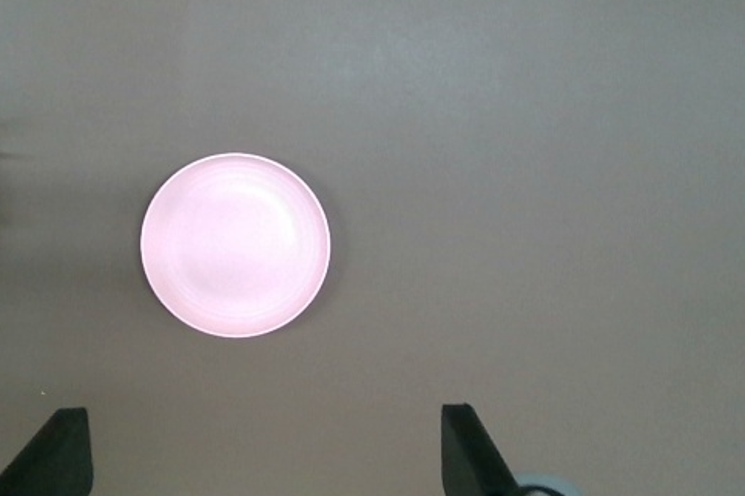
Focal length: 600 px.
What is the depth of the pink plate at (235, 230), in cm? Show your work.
True size ≈ 19.7 cm
Opposite edges: (141, 245), (329, 245)
Apparent size = 329 − 141 = 188 px
Distance from the camera = focal length × true size ÷ apparent size = 600 × 19.7 ÷ 188 = 62.9 cm
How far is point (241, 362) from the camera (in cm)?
66.9
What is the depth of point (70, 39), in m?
0.61
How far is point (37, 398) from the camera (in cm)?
66.6
